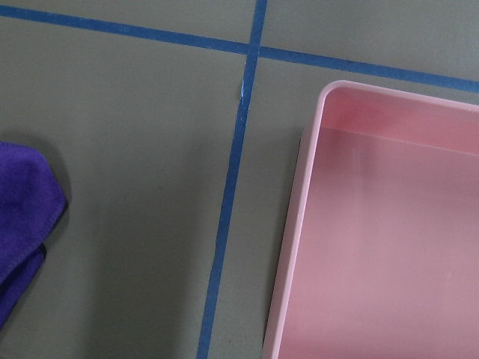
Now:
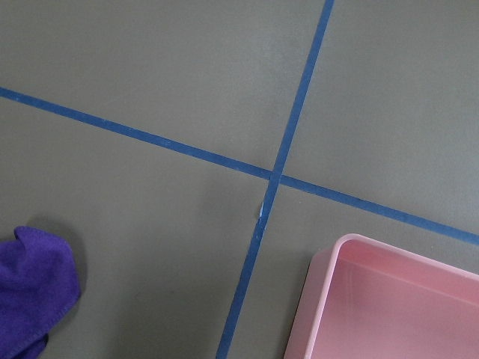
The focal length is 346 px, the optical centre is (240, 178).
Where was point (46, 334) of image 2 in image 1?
[41, 245]
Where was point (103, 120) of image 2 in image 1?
[49, 14]
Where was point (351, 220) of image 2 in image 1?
hidden
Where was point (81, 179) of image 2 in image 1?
[40, 84]
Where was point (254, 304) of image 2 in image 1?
[248, 188]
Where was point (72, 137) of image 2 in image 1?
[19, 39]
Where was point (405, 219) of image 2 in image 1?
[401, 76]
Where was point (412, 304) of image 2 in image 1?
[412, 164]
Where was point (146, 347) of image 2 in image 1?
[144, 244]
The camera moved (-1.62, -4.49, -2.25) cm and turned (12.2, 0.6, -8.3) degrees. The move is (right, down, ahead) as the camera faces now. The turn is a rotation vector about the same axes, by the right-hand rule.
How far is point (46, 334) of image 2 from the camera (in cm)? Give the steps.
In image 1: (41, 245)
Lens distortion: small
Without the rotation = (41, 245) rotated by (-12.2, -0.6, 8.3) degrees = (11, 294)
Disparity in y = 294 − 334 = -40 px
Pixels from centre = 294 − 178 = 116 px
Depth = (focal length × move down − pixels from centre × move ahead) ÷ disparity = (346 × (-4.49) − 116 × (-2.25)) ÷ (-40) = (-1553.54 − (-261)) ÷ (-40) = -1292.54 ÷ (-40) = 32.3 cm
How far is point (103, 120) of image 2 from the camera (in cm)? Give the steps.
In image 1: (49, 14)
Lens distortion: small
Without the rotation = (49, 14) rotated by (-12.2, -0.6, 8.3) degrees = (78, 73)
Disparity in y = 73 − 120 = -47 px
Pixels from centre = 73 − 178 = -105 px
Depth = (focal length × move down − pixels from centre × move ahead) ÷ disparity = (346 × (-4.49) − (-105) × (-2.25)) ÷ (-47) = (-1553.54 − 236.25) ÷ (-47) = -1789.79 ÷ (-47) = 38.1 cm
